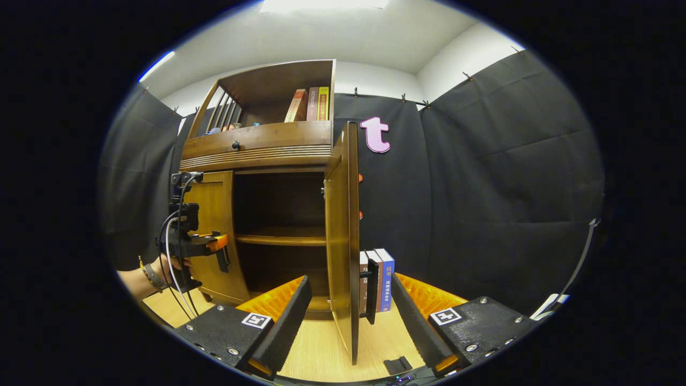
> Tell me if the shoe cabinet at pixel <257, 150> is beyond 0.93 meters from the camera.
Nope
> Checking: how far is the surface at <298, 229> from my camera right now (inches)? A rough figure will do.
27 inches
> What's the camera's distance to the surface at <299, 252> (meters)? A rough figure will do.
0.83 meters
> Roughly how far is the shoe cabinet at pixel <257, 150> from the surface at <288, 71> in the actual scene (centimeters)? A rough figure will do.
53 centimeters
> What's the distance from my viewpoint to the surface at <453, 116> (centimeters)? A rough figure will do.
87 centimeters
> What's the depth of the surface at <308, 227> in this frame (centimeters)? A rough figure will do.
74 centimeters
